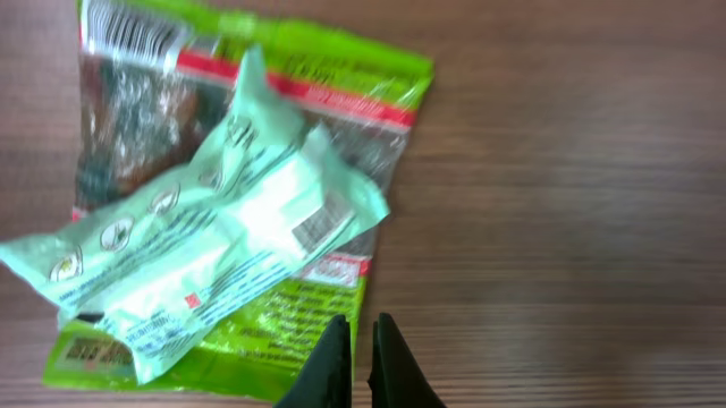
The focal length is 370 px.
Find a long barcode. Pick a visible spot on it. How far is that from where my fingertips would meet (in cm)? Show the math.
Where the fingertips would meet: at (360, 334), depth ~ 9.5 cm
Long barcode: at (311, 232), depth ~ 15.2 cm
Forward = object depth - fingertip depth = 15.2 - 9.5 = 5.7 cm
Right of the fingertips ~ -2.1 cm
Down from the fingertips ~ -2.2 cm
Distance = sqrt(forward**2 + right**2 + down**2) = sqrt(5.7**2 + (-2.1)**2 + (-2.2)**2) = 6.5 cm
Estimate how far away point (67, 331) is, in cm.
17.5
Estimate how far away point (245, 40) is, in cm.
16.0
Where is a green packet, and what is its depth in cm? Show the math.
Position in the image: (167, 260)
Edge pixels: (86, 314), (325, 127)
Apparent size = sqrt((325 - 86)**2 + (314 - 127)**2) = 303 px
True size ~ 12.6 cm
Depth = focal length * true size / apparent size = 370 * 12.6 / 303 = 15.4 cm
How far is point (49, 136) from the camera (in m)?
0.163
